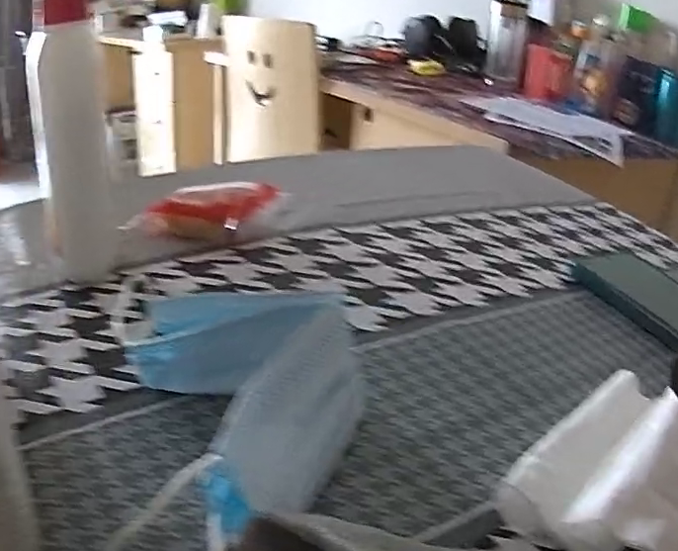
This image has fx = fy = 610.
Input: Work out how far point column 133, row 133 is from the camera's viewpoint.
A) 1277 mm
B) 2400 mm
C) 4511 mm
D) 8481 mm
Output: B
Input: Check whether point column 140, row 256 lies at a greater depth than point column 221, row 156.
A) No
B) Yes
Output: A
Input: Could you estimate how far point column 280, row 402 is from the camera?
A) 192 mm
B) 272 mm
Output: A
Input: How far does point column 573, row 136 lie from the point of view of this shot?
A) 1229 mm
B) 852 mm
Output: B
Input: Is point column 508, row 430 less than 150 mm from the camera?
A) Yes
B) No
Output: B
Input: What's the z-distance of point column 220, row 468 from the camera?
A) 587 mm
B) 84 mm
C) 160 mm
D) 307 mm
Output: C
